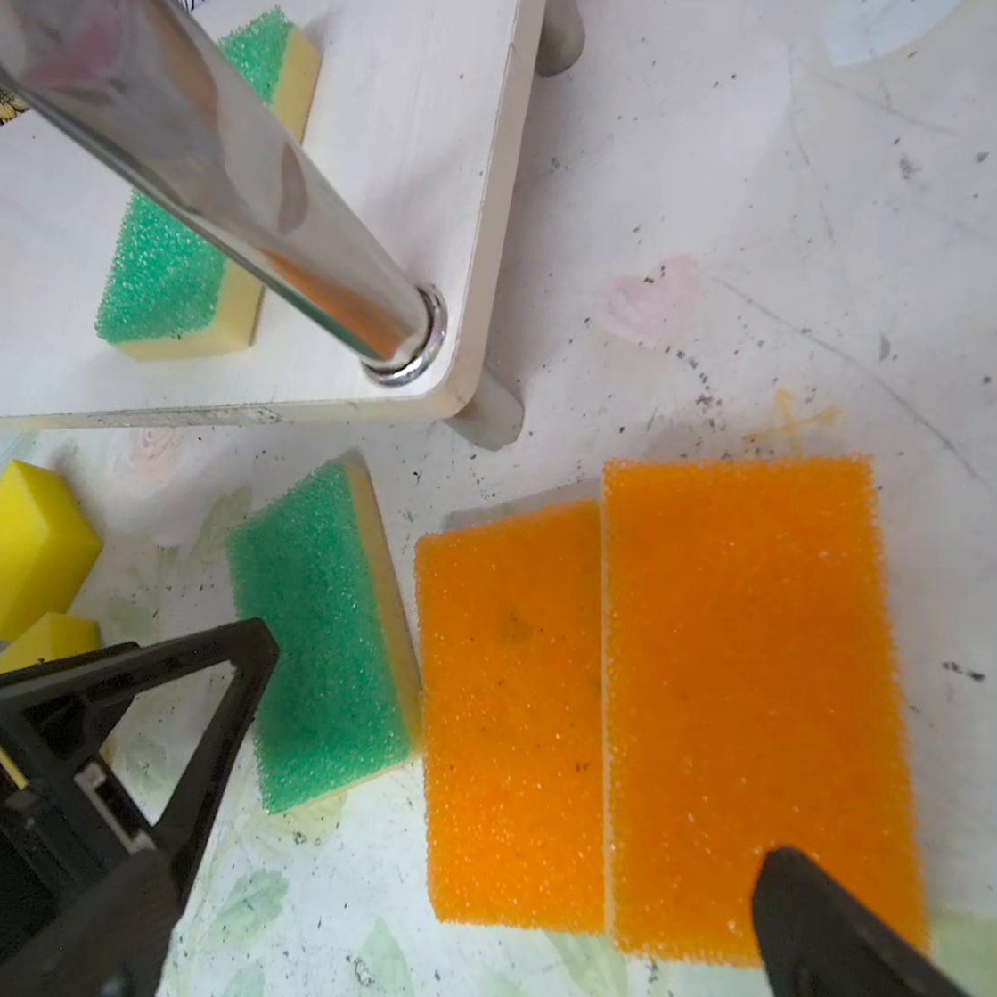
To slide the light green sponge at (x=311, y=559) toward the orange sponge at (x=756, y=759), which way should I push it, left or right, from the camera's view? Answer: right
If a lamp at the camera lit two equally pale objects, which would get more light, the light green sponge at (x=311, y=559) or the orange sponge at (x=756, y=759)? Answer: the orange sponge
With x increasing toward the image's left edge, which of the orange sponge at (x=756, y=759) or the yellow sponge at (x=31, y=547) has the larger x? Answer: the yellow sponge
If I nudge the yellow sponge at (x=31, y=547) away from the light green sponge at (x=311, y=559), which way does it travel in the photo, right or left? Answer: left
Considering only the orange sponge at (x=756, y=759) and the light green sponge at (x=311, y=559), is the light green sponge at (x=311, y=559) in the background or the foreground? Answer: the background
